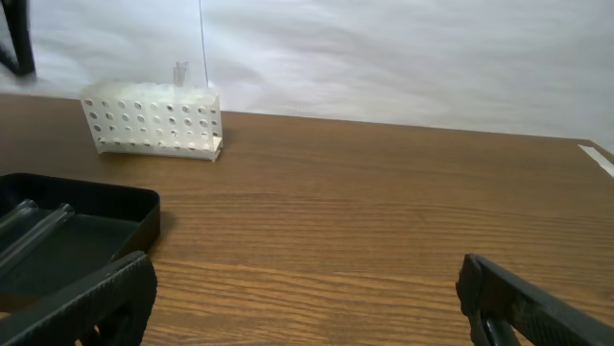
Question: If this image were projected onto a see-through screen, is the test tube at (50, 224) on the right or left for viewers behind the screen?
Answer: right

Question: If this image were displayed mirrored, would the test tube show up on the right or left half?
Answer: right

